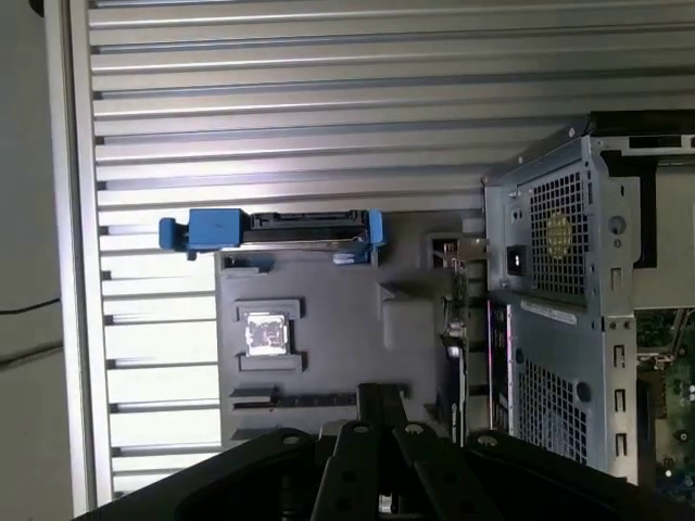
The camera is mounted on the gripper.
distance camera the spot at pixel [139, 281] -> about 37.6 cm
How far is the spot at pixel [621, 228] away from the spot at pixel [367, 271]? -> about 20.0 cm
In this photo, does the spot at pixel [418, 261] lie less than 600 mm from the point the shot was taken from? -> yes
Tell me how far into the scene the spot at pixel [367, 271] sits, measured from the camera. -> about 36.9 cm
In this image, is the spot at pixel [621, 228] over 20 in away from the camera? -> no
